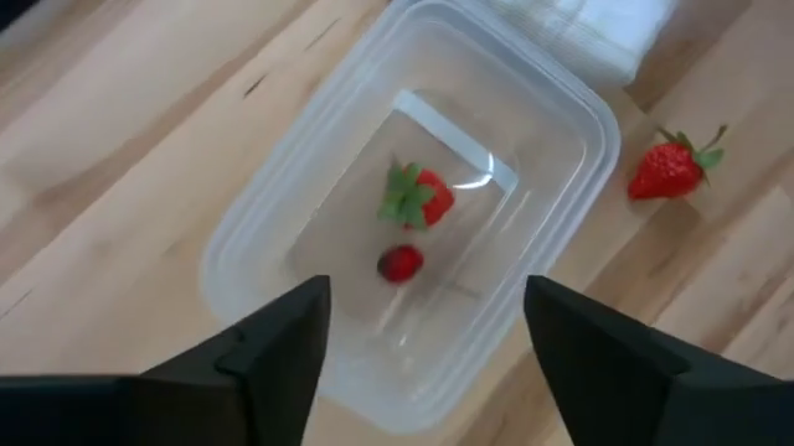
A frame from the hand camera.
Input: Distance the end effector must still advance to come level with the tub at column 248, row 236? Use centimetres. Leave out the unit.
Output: 6.5
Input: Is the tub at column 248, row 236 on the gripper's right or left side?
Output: left
